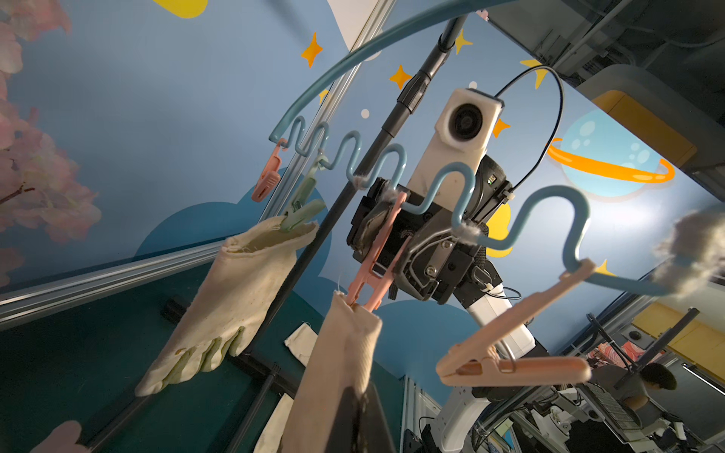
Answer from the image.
Work out how far the pink peg near 368,272 is from the camera's viewpoint. [meters] Number only.
0.155

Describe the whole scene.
A wavy blue hanger with pegs is in the foreground, with a pale glove and another piece of fabric clipped to it. Behind it is a robot arm with a camera, in front of a blue wall decorated with stars and a ringed planet. A cluttered work area with a person can be seen off to the right.

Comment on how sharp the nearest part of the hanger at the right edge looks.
It looks blurry and out of focus.

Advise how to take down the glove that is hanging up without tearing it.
Squeeze the peg open before pulling.

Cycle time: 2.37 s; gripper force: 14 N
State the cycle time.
2.37 s

